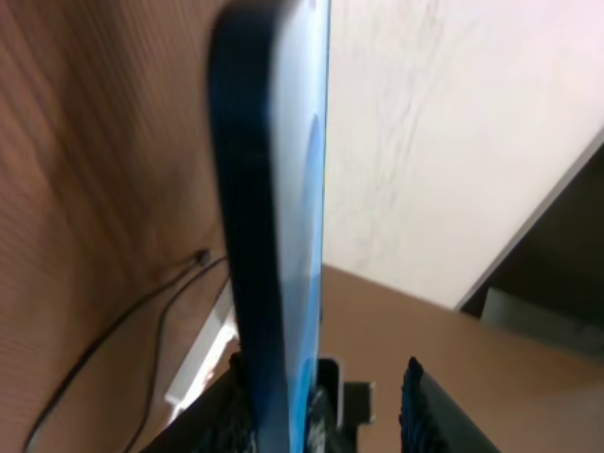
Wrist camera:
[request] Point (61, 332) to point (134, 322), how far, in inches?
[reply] It comes to 3.7 in.
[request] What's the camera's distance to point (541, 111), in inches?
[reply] It's roughly 18.9 in from the lens.
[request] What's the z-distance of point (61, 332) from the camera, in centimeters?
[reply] 32.3 cm, roughly.
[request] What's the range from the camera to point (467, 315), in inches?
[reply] 39.9 in or so.
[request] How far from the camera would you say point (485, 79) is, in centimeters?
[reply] I'd say 47.8 cm.
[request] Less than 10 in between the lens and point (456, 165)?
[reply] no
